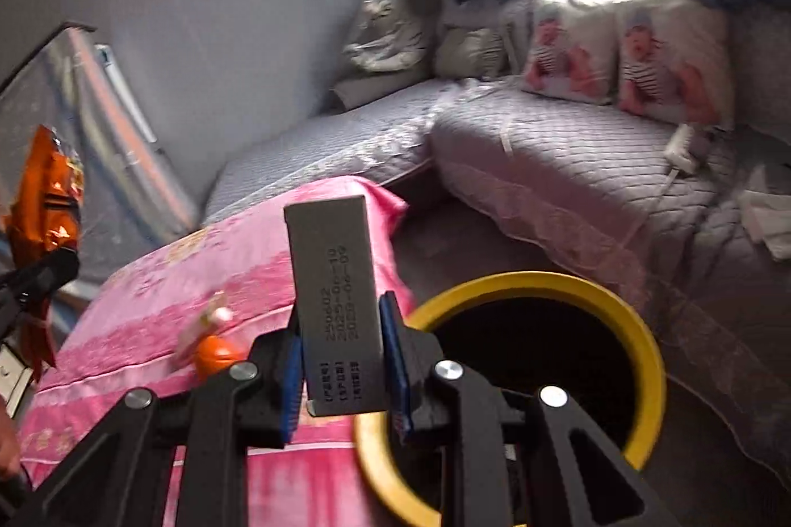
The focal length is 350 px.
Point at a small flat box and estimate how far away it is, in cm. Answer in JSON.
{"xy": [338, 311], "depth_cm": 9.5}
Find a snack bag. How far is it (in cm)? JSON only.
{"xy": [45, 220], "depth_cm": 13.3}
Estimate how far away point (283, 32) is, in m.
1.876
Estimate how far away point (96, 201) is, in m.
1.488
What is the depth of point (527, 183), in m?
0.768
